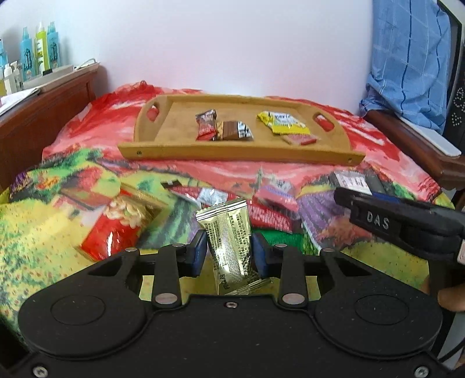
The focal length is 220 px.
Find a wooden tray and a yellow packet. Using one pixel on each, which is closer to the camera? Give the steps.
Wooden tray: pixel (168, 143), depth ~ 27.5 cm
Yellow packet: pixel (281, 124), depth ~ 36.4 cm
Depths: 27.5 < 36.4
Closer to the camera: wooden tray
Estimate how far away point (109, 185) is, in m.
0.248
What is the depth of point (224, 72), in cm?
63.9
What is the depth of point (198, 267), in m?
0.100
